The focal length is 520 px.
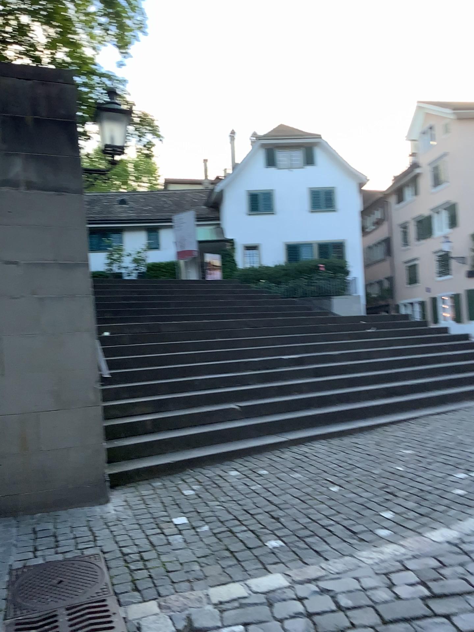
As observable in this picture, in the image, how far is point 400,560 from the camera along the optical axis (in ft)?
9.51

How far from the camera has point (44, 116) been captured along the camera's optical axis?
13.8 feet

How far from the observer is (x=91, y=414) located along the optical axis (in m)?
4.13

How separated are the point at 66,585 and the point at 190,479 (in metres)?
1.73

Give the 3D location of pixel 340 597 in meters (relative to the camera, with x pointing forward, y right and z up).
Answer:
(2.54, 0.51, -1.40)

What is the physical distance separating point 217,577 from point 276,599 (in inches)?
15.4

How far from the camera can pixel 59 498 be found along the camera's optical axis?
396cm

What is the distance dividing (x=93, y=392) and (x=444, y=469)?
2871 mm

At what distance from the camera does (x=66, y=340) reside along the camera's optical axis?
412 centimetres

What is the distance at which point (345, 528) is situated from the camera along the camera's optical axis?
3391mm

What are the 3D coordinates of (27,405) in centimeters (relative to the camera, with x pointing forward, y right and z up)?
(398, -159, -73)

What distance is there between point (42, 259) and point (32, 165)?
755mm

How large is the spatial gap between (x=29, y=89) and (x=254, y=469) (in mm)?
3651

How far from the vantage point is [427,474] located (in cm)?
418

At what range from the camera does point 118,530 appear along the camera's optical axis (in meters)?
3.48

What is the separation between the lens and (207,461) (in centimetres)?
478

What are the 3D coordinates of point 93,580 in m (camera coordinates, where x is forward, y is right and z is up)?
(2.83, -0.77, -1.46)
